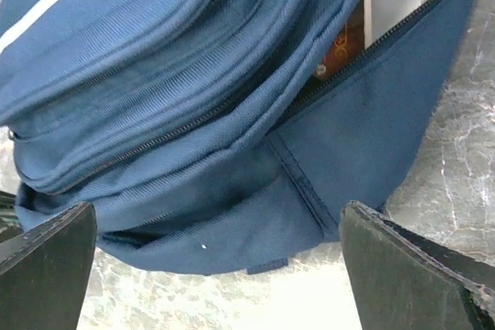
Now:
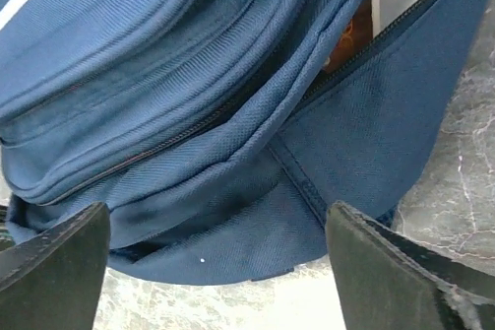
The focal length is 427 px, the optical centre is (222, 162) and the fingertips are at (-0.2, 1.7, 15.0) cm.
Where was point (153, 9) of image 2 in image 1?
[168, 14]
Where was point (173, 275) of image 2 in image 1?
[176, 262]
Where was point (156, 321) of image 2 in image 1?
[156, 316]
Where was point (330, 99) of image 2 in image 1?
[325, 102]
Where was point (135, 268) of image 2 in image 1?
[139, 255]
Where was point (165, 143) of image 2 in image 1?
[173, 132]
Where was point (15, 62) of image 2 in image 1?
[36, 61]
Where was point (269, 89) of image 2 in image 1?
[268, 85]
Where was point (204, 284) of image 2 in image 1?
[204, 274]
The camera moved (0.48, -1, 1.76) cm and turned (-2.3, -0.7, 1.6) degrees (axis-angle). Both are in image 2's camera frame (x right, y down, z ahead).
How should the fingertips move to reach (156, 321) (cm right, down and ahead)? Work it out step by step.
In image 1: (156, 316)
Lens distortion: small
Corrected for the turn = (156, 316) rotated by (2.3, 0.7, -1.6) degrees = (166, 298)
Disparity in y = 298 − 321 = -23 px
Pixels from centre = 298 − 162 = 136 px
Depth = (focal length × move down − pixels from centre × move ahead) / disparity = (427 × (-1) − 136 × 1.76) / (-23) = (-427 − 239.36) / (-23) = -666.36 / (-23) = 29.0 cm
Right of the camera = (x − centre x) × depth / focal length = (156 − 222) × 29.0 / 427 = -4.5 cm
Down from the camera = (y − centre y) × depth / focal length = (321 − 162) × 29.0 / 427 = 10.8 cm
Offset = (right, down, depth) − fingertips = (-4.5, 10.8, 29.0) − (-0.2, 1.7, 15.0) = (-4.3, 9.1, 14.0) cm
Between the fingers? no
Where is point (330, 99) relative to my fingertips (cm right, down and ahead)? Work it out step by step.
In image 1: (325, 102)
Lens distortion: small
Corrected for the turn = (325, 102) rotated by (2.3, 0.7, -1.6) degrees = (329, 81)
Disparity in y = 81 − 99 = -18 px
Pixels from centre = 81 − 162 = -81 px
Depth = (focal length × move down − pixels from centre × move ahead) / disparity = (427 × (-1) − (-81) × 1.76) / (-18) = (-427 − (-142.56)) / (-18) = -284.44 / (-18) = 15.8 cm
Right of the camera = (x − centre x) × depth / focal length = (330 − 222) × 15.8 / 427 = 4.0 cm
Down from the camera = (y − centre y) × depth / focal length = (99 − 162) × 15.8 / 427 = -2.3 cm
Offset = (right, down, depth) − fingertips = (4.0, -2.3, 15.8) − (-0.2, 1.7, 15.0) = (4.2, -4.0, 0.8) cm
Between the fingers? no
